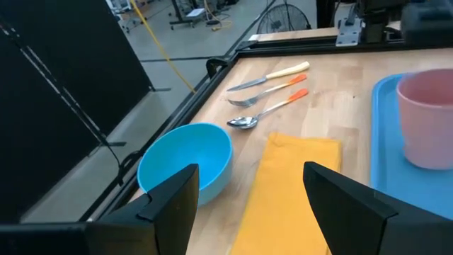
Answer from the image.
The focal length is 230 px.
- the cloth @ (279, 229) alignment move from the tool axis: 5.4 centimetres right; 16.4 centimetres down
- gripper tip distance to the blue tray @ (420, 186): 30.5 centimetres
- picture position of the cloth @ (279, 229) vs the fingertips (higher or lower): lower
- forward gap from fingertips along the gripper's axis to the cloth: 13.4 centimetres
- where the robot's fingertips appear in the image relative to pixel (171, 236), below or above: above
